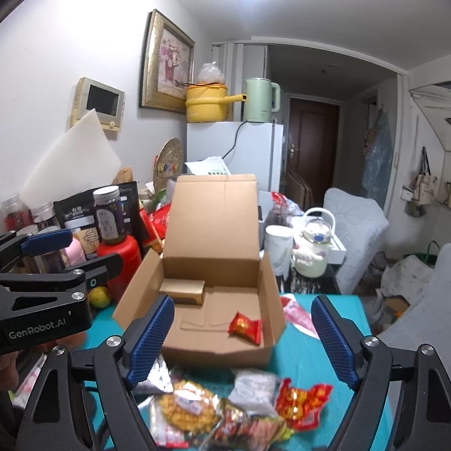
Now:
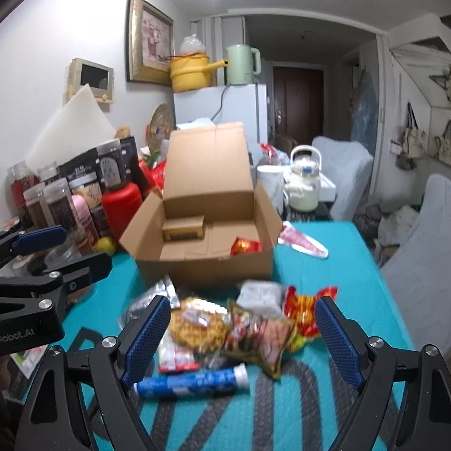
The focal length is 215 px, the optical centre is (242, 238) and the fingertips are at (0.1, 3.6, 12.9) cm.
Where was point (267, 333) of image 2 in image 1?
[256, 433]
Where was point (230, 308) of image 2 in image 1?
[222, 405]
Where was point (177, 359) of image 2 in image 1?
[168, 437]
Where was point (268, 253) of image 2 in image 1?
[267, 349]
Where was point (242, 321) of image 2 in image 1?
[234, 419]
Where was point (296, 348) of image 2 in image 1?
[282, 439]
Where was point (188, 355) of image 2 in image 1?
[178, 434]
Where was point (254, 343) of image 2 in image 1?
[243, 438]
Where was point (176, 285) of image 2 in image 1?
[170, 366]
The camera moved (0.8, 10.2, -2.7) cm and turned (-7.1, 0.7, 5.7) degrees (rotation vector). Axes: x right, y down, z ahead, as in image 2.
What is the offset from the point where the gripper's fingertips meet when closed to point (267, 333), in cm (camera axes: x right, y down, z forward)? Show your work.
Match in image 1: (256, 433)
Lens distortion: too large to triangulate
Depth ≈ 24.3 cm
Right of the camera ≈ 3.0 cm
Down from the camera ≈ 11.6 cm
From the fingertips = (right, down, depth) - fingertips = (3.0, 11.6, 24.3) - (0.1, 3.6, 12.9) = (2.9, 8.0, 11.4) cm
Between the fingers? no
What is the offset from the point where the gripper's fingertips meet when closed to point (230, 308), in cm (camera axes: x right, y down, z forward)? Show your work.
Match in image 1: (222, 405)
Lens distortion: too large to triangulate
Depth ≈ 27.7 cm
Right of the camera ≈ -1.7 cm
Down from the camera ≈ 9.4 cm
From the fingertips = (right, down, depth) - fingertips = (-1.7, 9.4, 27.7) - (0.1, 3.6, 12.9) = (-1.8, 5.8, 14.8) cm
Between the fingers? no
